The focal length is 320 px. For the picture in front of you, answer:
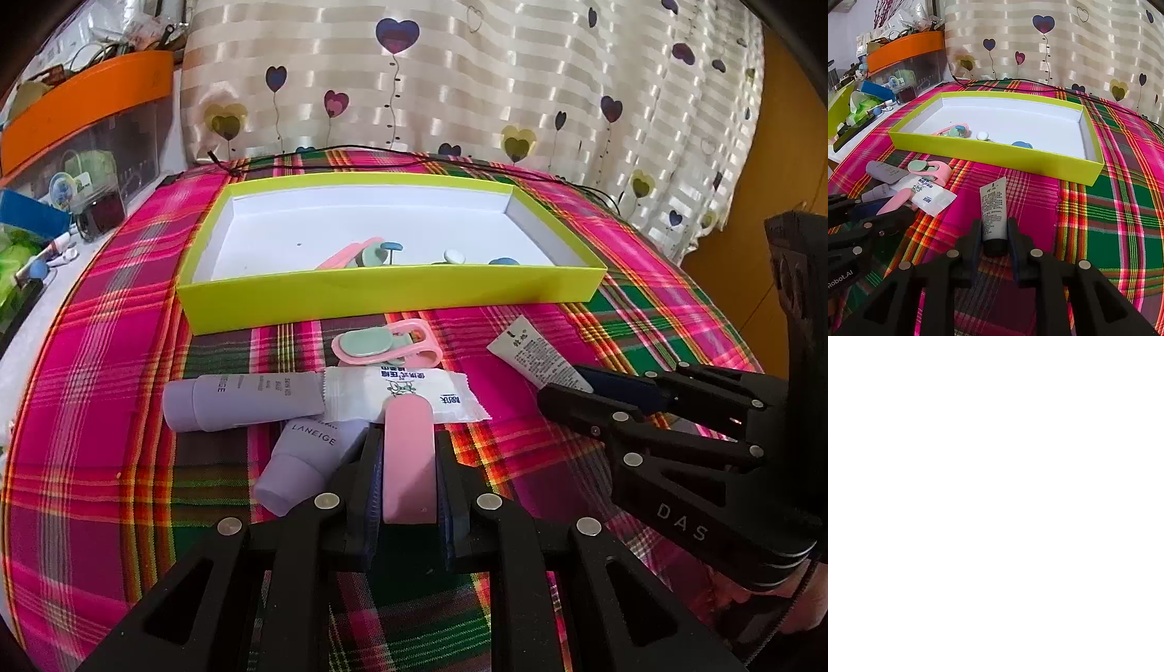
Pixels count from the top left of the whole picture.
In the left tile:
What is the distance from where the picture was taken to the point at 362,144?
0.466 meters

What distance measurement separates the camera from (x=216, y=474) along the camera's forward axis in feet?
0.346

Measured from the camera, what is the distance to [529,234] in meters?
0.294

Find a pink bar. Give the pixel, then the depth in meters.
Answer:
[408,457], 0.105 meters

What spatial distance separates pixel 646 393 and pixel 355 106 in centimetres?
53.5

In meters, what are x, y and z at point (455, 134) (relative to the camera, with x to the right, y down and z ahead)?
(0.072, -0.350, 0.479)

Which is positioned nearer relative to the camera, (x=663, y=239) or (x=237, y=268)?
(x=237, y=268)

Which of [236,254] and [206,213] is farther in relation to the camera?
[206,213]

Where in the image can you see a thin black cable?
(371,149)

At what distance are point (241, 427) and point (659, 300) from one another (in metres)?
0.382

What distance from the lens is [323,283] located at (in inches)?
6.06

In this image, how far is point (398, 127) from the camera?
1.484 ft

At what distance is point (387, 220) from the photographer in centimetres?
26.2

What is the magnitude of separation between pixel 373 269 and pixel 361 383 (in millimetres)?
57

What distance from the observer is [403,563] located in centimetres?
9.6

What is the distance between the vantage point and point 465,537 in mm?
68

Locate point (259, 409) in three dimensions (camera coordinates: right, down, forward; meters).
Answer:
(-0.060, 0.028, 0.113)

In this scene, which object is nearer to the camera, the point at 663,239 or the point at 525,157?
the point at 525,157

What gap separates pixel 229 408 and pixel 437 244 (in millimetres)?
194
